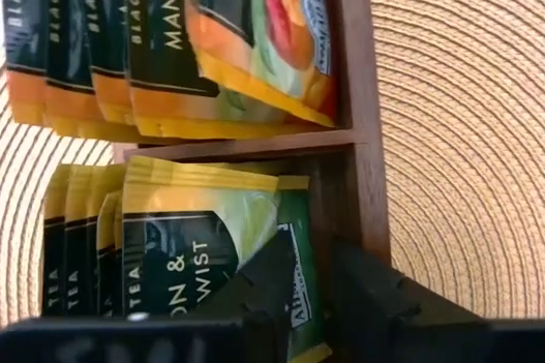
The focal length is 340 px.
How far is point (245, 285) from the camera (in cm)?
7.0
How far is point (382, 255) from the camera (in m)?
0.097
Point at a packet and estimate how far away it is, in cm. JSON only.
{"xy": [200, 210], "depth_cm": 8.3}
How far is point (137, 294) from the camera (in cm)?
7.4
